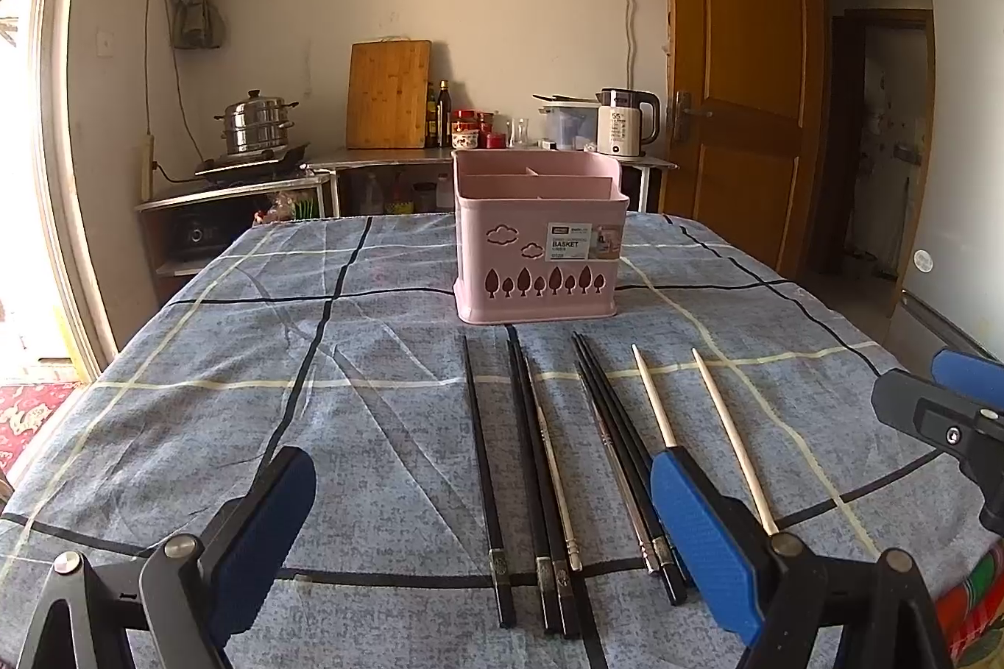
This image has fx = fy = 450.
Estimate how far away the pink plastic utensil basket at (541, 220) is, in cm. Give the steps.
Real size ≈ 14.4 cm
Edges: (457, 237), (622, 236)
Size in pixels = sqrt((622 - 457)^2 + (237 - 236)^2) = 165 px
Distance from the camera = focal length * real size / size in pixels = 450 * 14.4 / 165 = 39.3 cm
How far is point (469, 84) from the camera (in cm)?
160.6
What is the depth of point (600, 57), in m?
1.585
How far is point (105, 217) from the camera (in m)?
1.032
